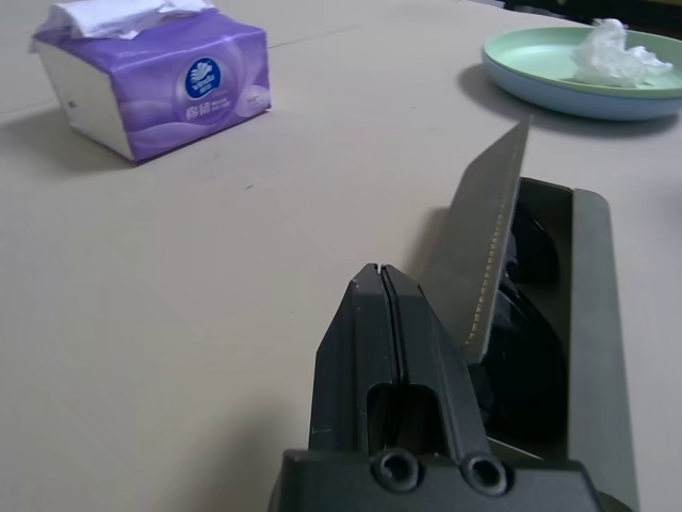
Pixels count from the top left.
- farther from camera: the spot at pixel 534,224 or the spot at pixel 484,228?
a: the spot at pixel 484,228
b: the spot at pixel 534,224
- b
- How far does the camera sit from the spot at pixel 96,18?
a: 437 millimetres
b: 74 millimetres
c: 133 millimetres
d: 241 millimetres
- d
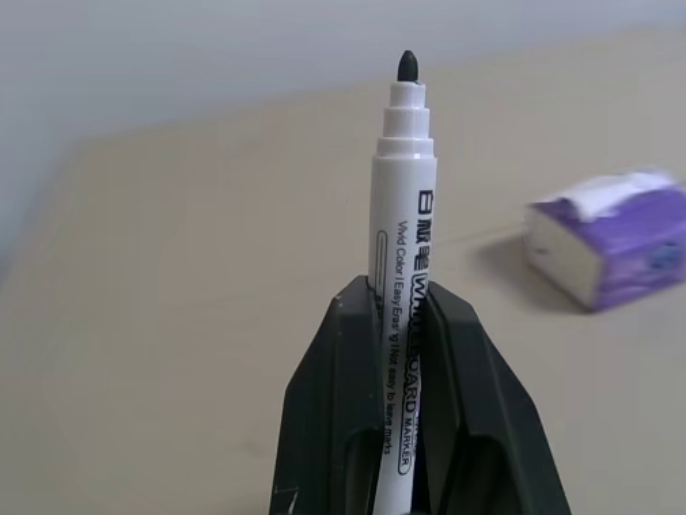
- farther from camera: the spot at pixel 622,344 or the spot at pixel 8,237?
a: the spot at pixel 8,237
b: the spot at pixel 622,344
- a
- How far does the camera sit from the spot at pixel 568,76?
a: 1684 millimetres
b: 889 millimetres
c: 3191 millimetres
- b
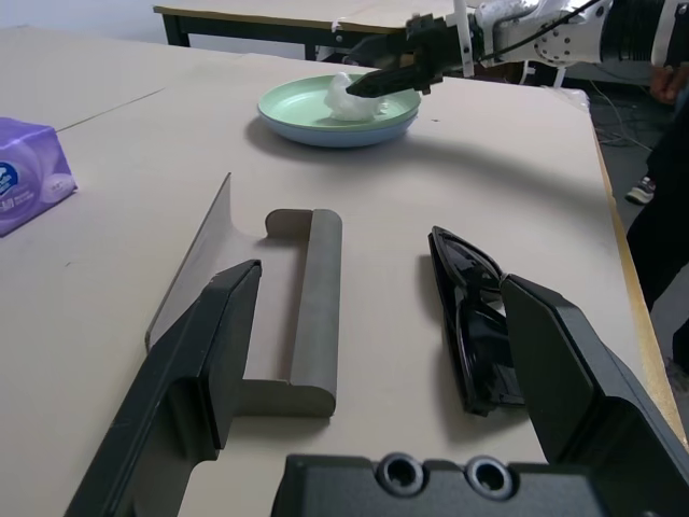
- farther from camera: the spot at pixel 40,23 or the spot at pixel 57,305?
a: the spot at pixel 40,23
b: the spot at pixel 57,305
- a
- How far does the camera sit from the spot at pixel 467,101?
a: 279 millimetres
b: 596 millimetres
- b
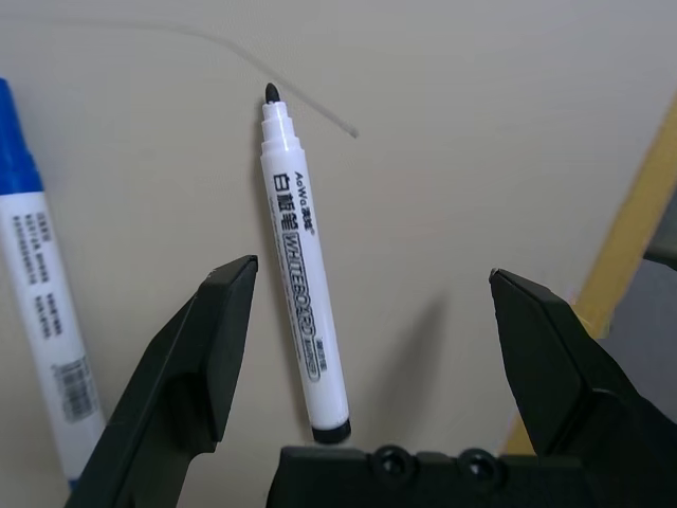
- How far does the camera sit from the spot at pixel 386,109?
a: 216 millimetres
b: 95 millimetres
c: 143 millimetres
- c
